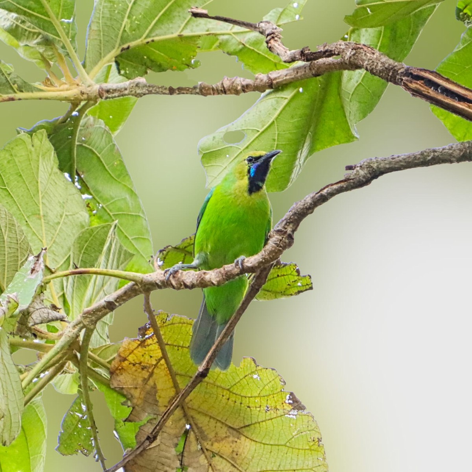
The object referred to as the green leafbird is roughly 0.17 m long.
In reality, the green leafbird is 0.05 m wide.
The straight-line distance between the green leafbird located at (228, 244) and the green leaf located at (106, 186) is 0.11 m.
The image puts the green leafbird at a depth of 0.74 m.
The camera sees the green leaf located at (106, 186) at a depth of 0.70 m.
